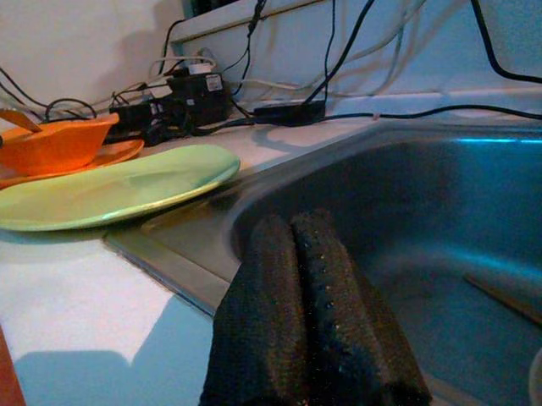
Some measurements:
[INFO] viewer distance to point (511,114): 42.2 centimetres.
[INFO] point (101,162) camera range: 47.5 centimetres.
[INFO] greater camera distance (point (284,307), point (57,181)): Point (57,181).
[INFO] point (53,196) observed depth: 34.5 centimetres.
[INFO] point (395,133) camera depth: 44.8 centimetres.
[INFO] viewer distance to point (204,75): 73.4 centimetres.
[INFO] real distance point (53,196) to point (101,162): 14.0 centimetres.
